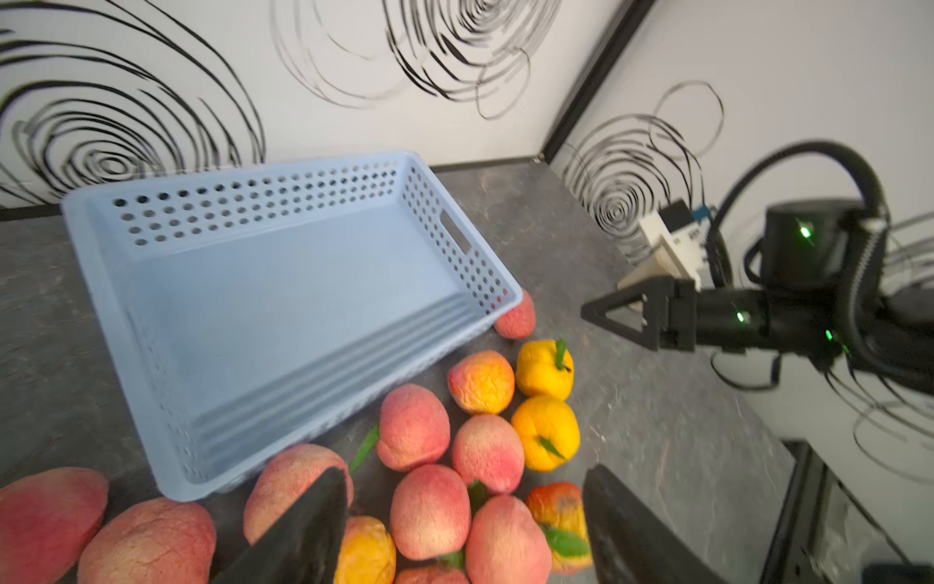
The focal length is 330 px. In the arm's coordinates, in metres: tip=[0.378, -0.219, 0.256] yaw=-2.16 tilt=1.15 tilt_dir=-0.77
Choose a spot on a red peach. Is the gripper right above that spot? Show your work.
Red peach: pixel (429, 512)
Spot straight below the gripper: (365, 527)
Gap right in the image ~ 0.045 m
Gap up in the image ~ 0.008 m
Image right, in the arm's axes = (cos(yaw), sin(yaw)) = (cos(-2.16), sin(-2.16)) = (-0.556, -0.831)
Image up, in the arm's axes = (-sin(yaw), cos(yaw)) = (0.831, -0.556)
Move = gap right * image right + gap up * image up = 0.045 * (-0.556, -0.831) + 0.008 * (0.831, -0.556) = (-0.018, -0.042) m
Target = tip + move = (0.378, -0.219) + (-0.018, -0.042) = (0.360, -0.261) m
Length of the move = sqrt((-0.018)**2 + (-0.042)**2) = 0.046 m
Lined up (within 0.02 m)? 0.046 >= 0.02, so no
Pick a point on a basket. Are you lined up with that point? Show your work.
Basket: pixel (283, 286)
Spot straight below the gripper: (365, 527)
Gap right in the image ~ -0.119 m
Gap up in the image ~ 0.209 m
Image right, in the arm's axes = (cos(yaw), sin(yaw)) = (cos(-2.16), sin(-2.16)) = (-0.556, -0.831)
Image up, in the arm's axes = (-sin(yaw), cos(yaw)) = (0.831, -0.556)
Move = gap right * image right + gap up * image up = -0.119 * (-0.556, -0.831) + 0.209 * (0.831, -0.556) = (0.240, -0.017) m
Target = tip + move = (0.378, -0.219) + (0.240, -0.017) = (0.618, -0.236) m
Length of the move = sqrt(0.240**2 + (-0.017)**2) = 0.241 m
Lined up (within 0.02 m)? 0.241 >= 0.02, so no
